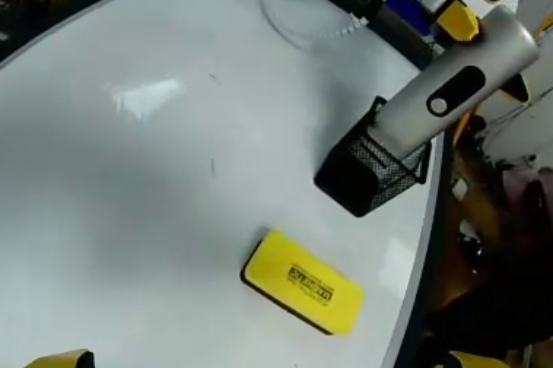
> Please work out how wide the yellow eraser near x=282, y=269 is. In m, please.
My estimate is 0.053 m.
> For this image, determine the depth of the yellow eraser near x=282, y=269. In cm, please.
26.3 cm or so.
